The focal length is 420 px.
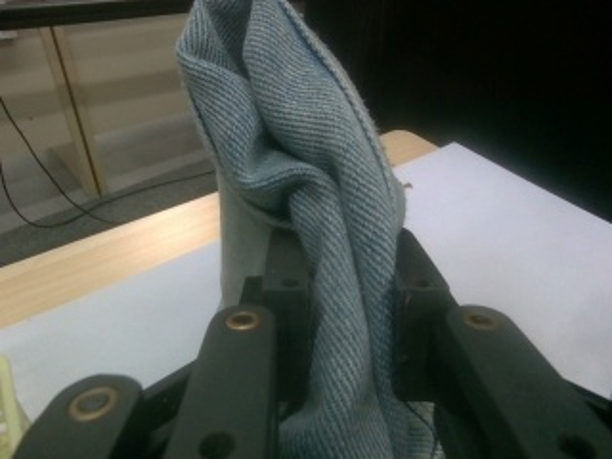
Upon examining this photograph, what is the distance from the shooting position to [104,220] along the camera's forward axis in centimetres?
142.3

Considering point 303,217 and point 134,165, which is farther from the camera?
point 134,165

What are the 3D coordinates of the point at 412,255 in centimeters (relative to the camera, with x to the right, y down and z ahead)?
(2.3, 0.6, 9.0)

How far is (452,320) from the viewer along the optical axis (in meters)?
0.073

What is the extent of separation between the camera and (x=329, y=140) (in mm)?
87

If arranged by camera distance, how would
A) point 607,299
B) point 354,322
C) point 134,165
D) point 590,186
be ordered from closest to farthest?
point 354,322
point 607,299
point 590,186
point 134,165

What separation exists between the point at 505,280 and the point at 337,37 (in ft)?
3.976

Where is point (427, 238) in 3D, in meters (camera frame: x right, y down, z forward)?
(0.136, 0.010, 0.470)

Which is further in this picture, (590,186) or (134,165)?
(134,165)

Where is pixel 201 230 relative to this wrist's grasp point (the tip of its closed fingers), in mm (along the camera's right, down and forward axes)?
(-127, -6, 359)

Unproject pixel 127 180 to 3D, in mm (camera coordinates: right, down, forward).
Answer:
(-688, -188, 1581)

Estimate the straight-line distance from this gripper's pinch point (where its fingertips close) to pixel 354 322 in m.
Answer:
0.033

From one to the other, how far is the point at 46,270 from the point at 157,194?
1206 millimetres

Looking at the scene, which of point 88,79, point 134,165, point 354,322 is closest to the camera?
point 354,322

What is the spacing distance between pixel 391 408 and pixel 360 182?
0.156ft

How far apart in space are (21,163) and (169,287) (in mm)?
1313

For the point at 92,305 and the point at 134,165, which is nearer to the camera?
the point at 92,305

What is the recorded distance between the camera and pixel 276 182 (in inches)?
3.50

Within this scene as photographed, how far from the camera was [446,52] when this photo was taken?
1.149 metres

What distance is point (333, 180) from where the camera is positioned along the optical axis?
9.0 centimetres

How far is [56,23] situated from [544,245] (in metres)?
1.020

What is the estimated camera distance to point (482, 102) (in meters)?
1.086

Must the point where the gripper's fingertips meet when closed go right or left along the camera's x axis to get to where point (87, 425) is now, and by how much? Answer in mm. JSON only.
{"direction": "left", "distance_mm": 36}

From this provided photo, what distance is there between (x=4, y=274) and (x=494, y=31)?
1103mm

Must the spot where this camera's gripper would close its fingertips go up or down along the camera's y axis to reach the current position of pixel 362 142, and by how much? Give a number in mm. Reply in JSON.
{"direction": "up", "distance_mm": 26}

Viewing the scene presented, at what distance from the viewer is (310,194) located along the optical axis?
8.9 cm

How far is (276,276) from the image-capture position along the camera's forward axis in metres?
0.082
